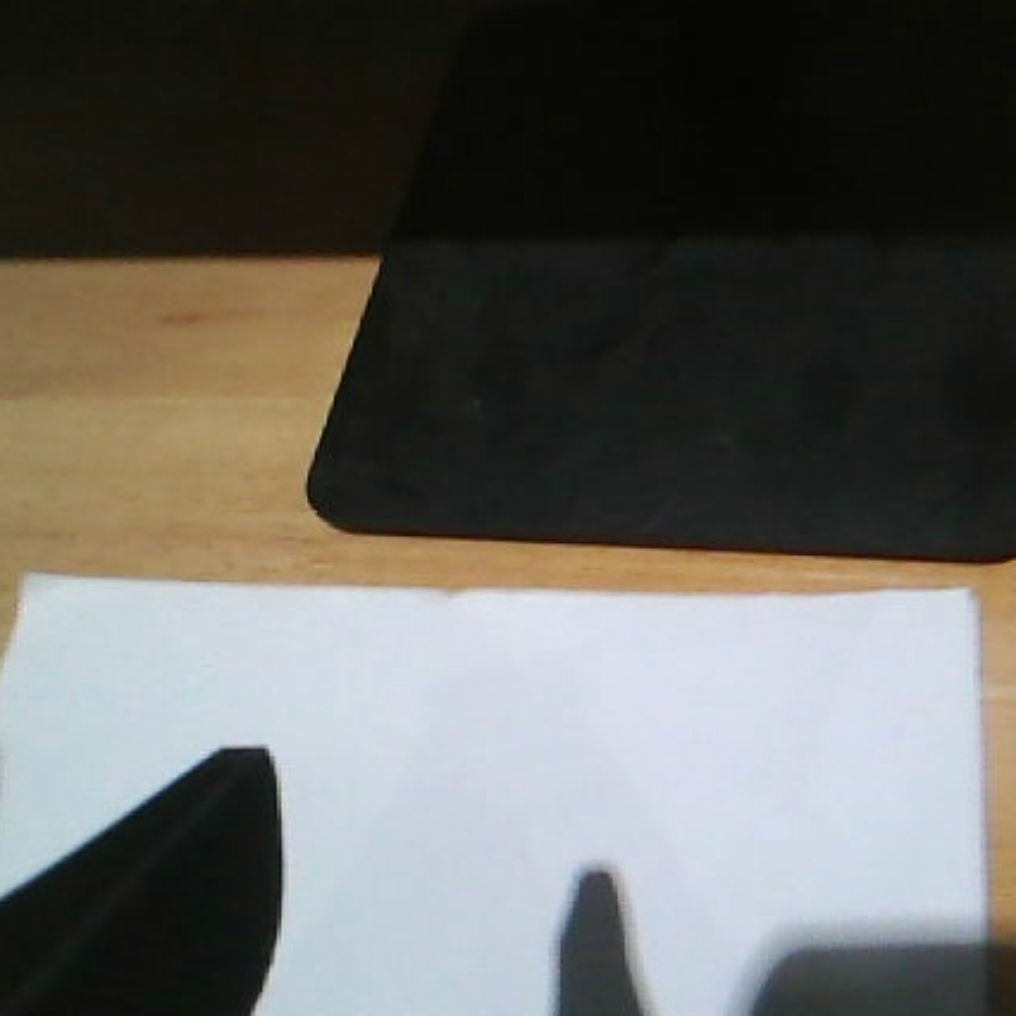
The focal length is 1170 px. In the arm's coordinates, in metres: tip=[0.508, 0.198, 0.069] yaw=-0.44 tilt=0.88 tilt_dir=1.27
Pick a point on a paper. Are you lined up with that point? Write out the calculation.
Paper: pixel (764, 757)
Where the gripper would land if it went straight down: (760, 978)
Gap right in the picture ≈ 0.003 m
Gap up in the picture ≈ 0.041 m
Picture right, in the arm's axes = (cos(yaw), sin(yaw)) = (cos(-0.44), sin(-0.44)) = (0.905, -0.426)
Picture up, in the arm's axes = (-sin(yaw), cos(yaw)) = (0.426, 0.905)
Move = gap right × picture right + gap up × picture up = 0.003 × (0.905, -0.426) + 0.041 × (0.426, 0.905) = (0.020, 0.036) m
Target = tip + move = (0.508, 0.198) + (0.020, 0.036) = (0.528, 0.234) m
Length of the move = √(0.020² + 0.036²) = 0.041 m
Lined up (within 0.02 m)? 0.041 ≥ 0.02, so no
